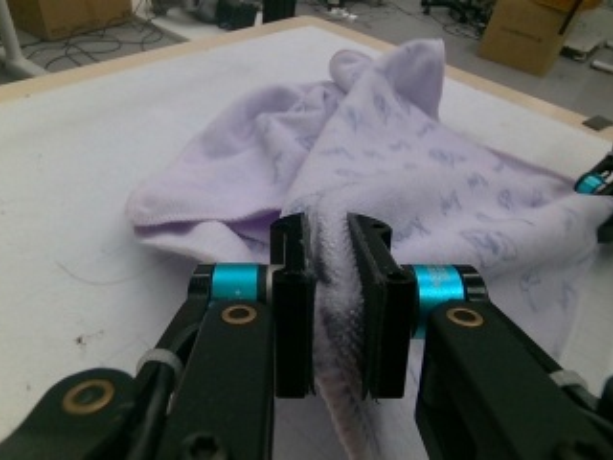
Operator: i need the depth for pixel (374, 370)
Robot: About 8.3 cm from the camera.
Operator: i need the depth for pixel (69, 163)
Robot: About 28.4 cm from the camera.
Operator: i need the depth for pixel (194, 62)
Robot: About 44.3 cm from the camera.
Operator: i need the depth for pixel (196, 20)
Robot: About 230.1 cm from the camera.
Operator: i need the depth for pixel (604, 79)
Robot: About 265.9 cm from the camera.
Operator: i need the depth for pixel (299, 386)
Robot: About 8.4 cm from the camera.
